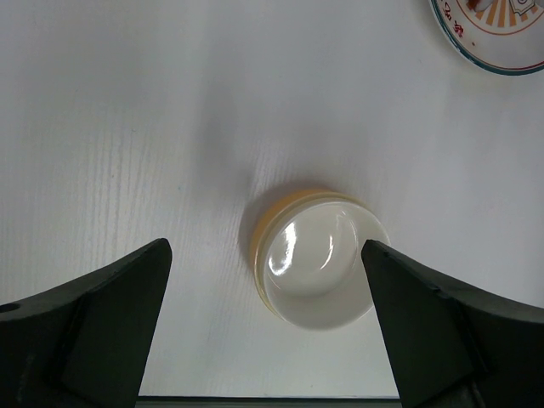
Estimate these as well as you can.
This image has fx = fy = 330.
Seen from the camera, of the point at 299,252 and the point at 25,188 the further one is the point at 299,252.
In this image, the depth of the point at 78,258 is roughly 266 millimeters.
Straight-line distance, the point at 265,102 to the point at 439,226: 217 millimeters.
